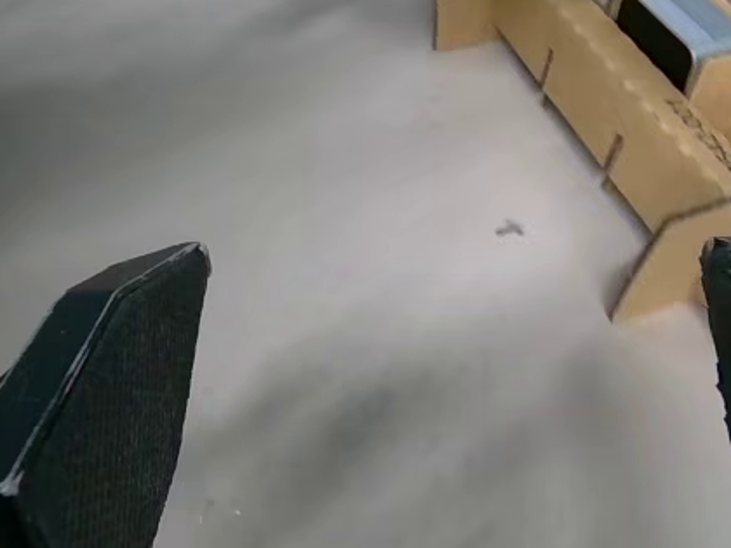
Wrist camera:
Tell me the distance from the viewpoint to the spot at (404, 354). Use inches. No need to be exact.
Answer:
8 in
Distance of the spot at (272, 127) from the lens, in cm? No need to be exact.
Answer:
25 cm
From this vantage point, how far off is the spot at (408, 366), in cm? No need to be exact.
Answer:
19 cm
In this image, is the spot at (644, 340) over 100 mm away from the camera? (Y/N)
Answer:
Y
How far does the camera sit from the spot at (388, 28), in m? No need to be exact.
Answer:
0.28 m
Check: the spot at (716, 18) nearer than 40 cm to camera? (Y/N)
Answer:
Y
